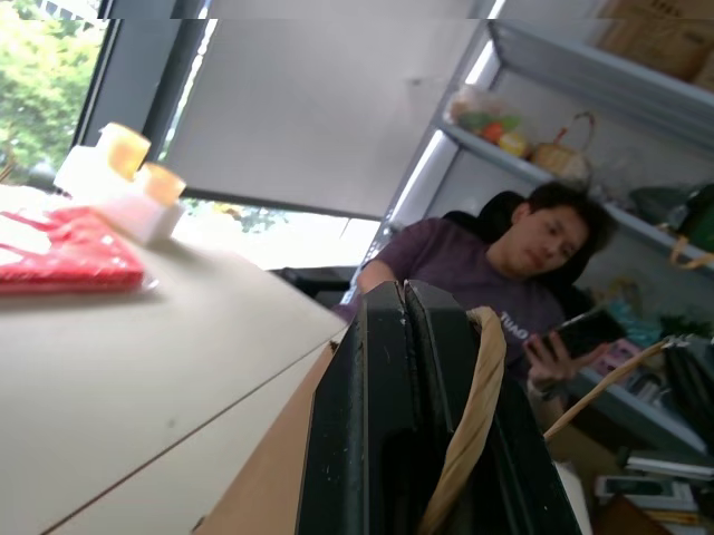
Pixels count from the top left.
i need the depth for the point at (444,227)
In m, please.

1.150 m

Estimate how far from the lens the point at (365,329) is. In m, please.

0.072 m

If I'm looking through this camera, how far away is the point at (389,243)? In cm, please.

112.5 cm

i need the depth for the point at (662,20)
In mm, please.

1278 mm

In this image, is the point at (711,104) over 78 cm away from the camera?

Yes

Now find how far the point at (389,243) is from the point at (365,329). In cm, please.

105.9 cm

